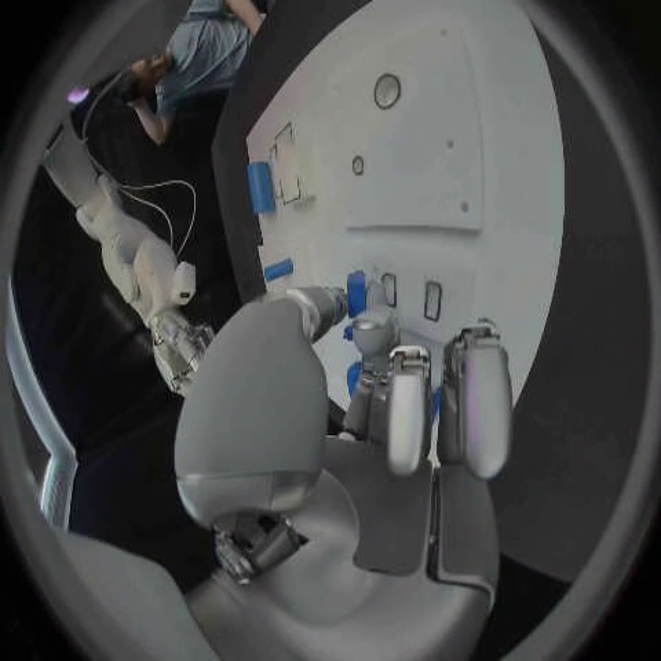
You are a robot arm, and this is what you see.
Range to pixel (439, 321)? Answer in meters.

0.123 meters

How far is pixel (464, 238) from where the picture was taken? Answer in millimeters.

94 millimeters

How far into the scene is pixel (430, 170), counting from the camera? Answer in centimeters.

9.0 centimeters

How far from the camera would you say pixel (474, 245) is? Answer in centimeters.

9.1 centimeters

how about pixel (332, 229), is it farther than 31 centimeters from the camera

no

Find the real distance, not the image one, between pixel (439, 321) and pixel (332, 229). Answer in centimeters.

11.8 centimeters

